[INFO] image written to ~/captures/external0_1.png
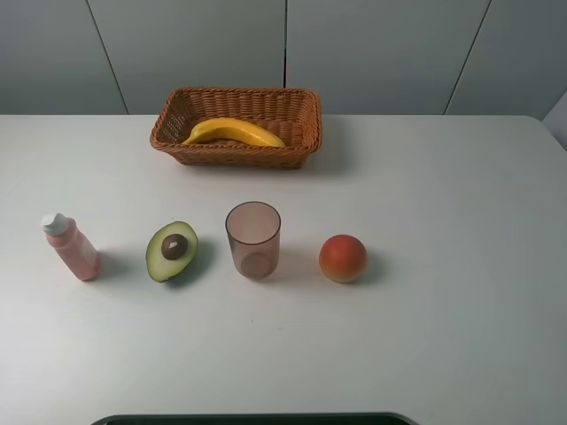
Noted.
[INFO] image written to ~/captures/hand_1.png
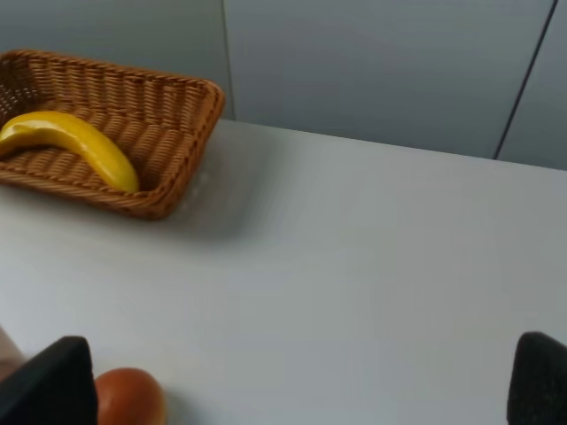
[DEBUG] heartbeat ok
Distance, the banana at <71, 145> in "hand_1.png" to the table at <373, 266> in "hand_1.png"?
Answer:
34.8 cm
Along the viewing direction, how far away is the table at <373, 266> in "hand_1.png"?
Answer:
54.0 cm
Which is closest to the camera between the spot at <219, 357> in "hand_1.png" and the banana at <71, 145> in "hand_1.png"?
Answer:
the spot at <219, 357> in "hand_1.png"
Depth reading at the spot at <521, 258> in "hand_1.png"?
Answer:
55.2 cm
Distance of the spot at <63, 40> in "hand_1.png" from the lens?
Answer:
86.2 cm
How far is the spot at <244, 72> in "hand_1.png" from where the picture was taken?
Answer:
81.0 cm
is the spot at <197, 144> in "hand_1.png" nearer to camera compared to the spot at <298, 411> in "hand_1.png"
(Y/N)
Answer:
N
